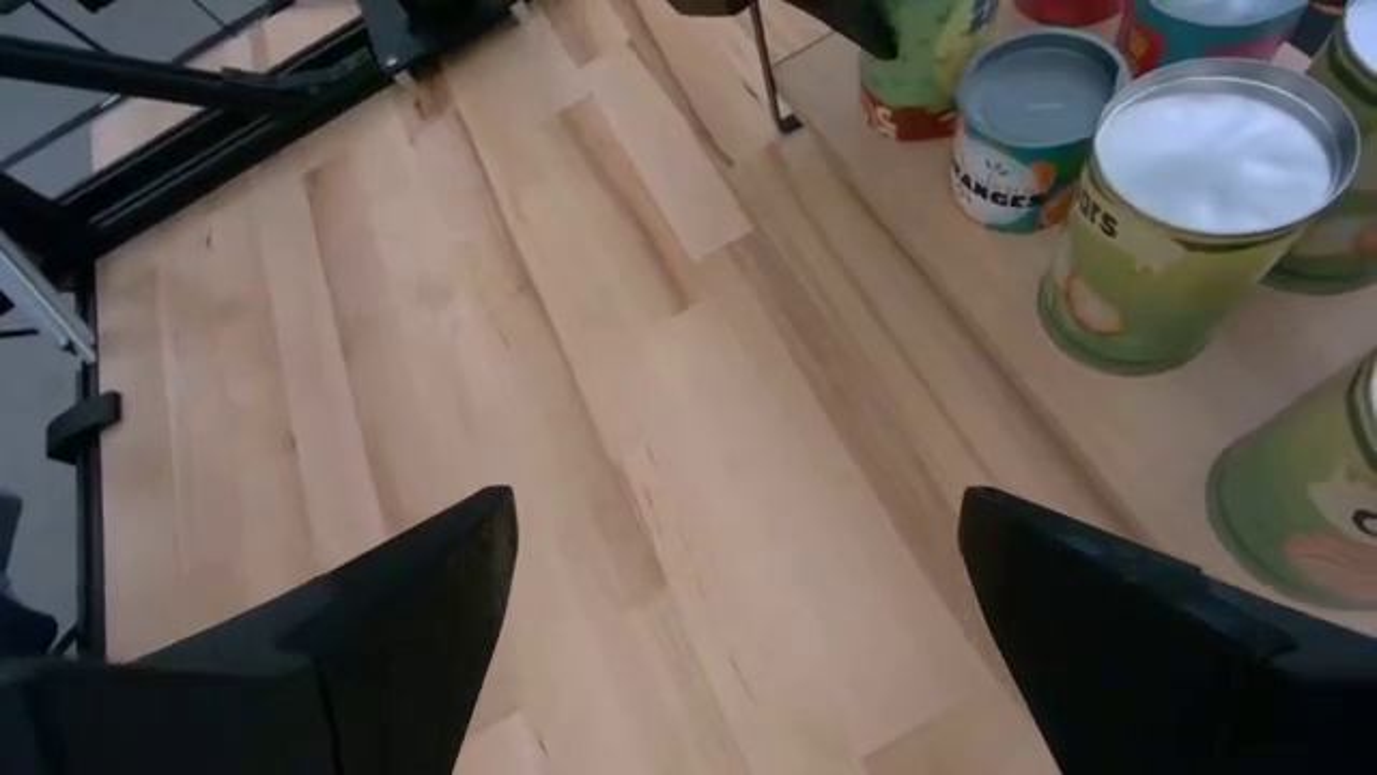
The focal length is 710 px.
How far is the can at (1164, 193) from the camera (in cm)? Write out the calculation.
Real size ≈ 6.9 cm
Endpoints: (1095, 132), (1260, 277)
Size in pixels = √((1260 - 1095)² + (277 - 132)²) = 220 px
Depth = focal length · real size / size in pixels = 710 · 6.9 / 220 = 22.3 cm
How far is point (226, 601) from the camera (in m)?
0.415
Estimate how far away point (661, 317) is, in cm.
41.4
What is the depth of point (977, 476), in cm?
33.2
